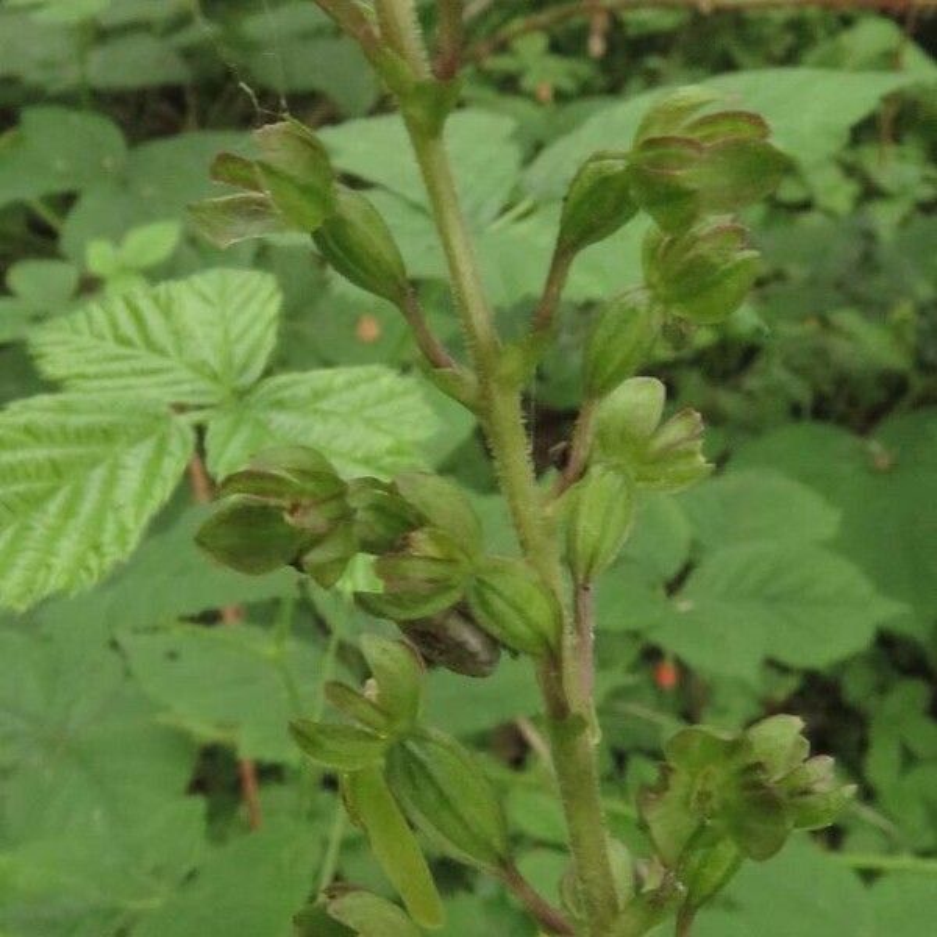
> I'd like the real length of the cluster of buds seen at <402, 550>, please. No need to be exact. Answer in a sentence.
The length of the cluster of buds seen at <402, 550> is about 19 mm.
